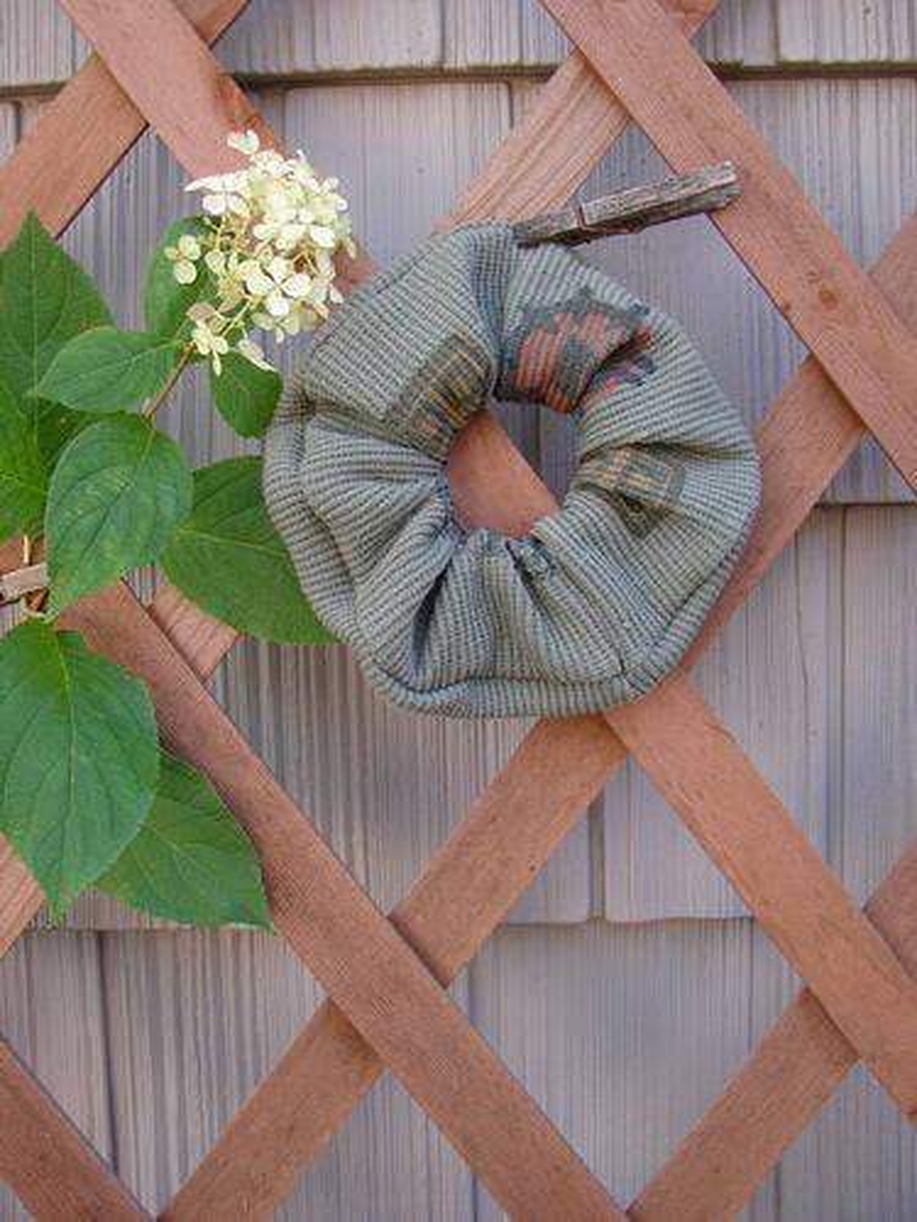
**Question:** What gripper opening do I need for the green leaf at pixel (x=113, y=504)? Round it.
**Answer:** 0.04 m

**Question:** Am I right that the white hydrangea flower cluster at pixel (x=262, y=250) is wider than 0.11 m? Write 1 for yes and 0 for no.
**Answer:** 0

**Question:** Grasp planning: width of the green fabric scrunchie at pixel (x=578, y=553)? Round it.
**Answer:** 0.16 m

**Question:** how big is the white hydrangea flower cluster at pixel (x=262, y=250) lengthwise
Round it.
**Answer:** 0.07 m

